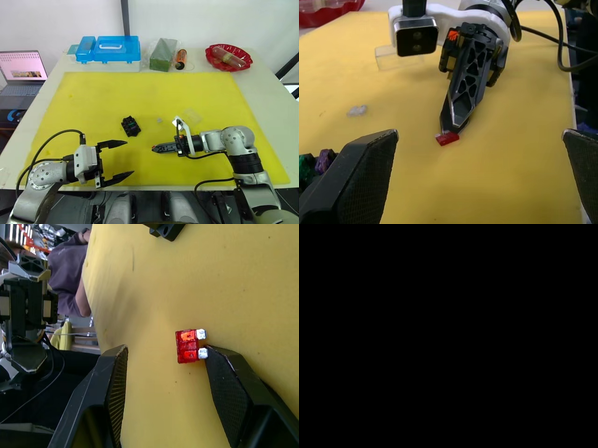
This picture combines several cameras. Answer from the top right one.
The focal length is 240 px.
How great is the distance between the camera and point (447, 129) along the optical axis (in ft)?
0.691

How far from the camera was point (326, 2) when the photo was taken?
2.291ft

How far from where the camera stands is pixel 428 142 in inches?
8.13

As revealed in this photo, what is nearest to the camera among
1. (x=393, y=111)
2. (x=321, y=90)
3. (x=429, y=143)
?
(x=429, y=143)

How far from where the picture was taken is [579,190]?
87mm

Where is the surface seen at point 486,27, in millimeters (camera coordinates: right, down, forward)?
(38, -83, 240)

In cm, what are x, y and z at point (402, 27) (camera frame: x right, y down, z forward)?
(-4.5, -8.3, 24.0)

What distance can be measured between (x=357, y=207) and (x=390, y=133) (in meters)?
0.036

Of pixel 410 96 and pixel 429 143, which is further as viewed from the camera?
pixel 410 96

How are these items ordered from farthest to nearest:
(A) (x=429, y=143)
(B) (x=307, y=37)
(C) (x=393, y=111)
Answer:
(B) (x=307, y=37) → (C) (x=393, y=111) → (A) (x=429, y=143)

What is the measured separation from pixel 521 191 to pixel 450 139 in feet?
0.235

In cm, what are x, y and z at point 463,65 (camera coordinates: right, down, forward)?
(1.4, -4.1, 21.7)

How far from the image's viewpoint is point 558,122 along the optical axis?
0.689 ft

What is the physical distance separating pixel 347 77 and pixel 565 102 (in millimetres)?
280

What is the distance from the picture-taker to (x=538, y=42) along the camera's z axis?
1.188ft

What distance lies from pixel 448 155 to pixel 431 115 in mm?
57

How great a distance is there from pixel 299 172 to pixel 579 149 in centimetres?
15.6

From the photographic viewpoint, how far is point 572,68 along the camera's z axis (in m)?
0.276

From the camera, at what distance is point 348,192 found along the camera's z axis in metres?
0.061

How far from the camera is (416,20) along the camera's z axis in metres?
0.246

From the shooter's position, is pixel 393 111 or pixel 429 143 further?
pixel 393 111

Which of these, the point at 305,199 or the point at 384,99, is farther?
the point at 384,99

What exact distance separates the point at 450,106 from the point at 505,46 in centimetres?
9.1
